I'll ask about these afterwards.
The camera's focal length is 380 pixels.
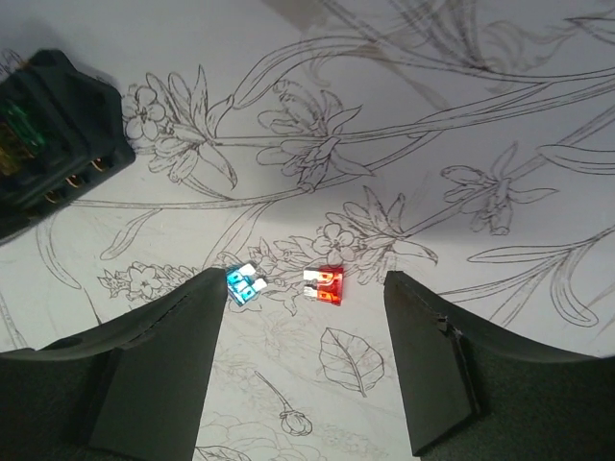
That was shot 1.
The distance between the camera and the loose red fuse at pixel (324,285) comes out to 18 cm.
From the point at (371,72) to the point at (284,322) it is 13 cm.
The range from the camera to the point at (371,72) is 14 cm.
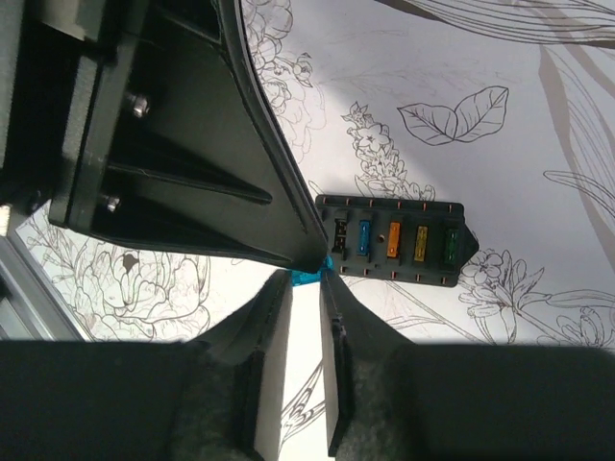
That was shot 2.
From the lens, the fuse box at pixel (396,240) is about 21 cm away.
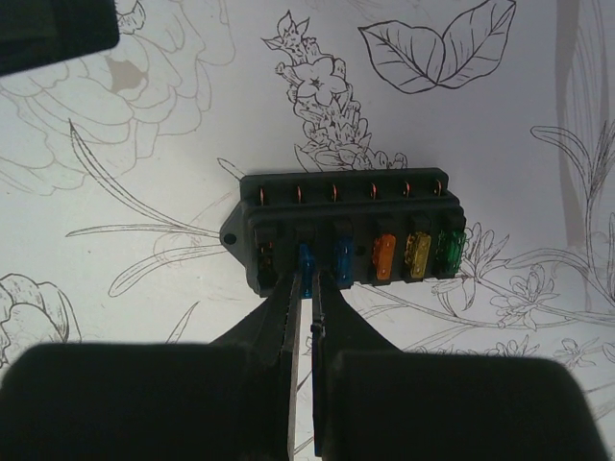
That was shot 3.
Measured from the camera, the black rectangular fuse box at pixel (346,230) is 15 cm away.
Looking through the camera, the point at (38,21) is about 6 cm away.
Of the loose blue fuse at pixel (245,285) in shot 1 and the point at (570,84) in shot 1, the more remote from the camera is the loose blue fuse at pixel (245,285) in shot 1.
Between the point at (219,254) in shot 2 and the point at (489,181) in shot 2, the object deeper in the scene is the point at (489,181) in shot 2.
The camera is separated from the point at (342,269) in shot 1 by 18 cm.
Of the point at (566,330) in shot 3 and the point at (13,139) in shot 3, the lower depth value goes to the point at (13,139) in shot 3.
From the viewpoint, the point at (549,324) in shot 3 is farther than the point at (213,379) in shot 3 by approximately 21 cm.
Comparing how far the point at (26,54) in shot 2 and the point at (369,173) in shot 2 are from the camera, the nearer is the point at (26,54) in shot 2.
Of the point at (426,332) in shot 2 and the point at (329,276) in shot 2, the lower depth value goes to the point at (329,276) in shot 2.
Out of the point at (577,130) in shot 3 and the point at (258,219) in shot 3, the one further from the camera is the point at (577,130) in shot 3.
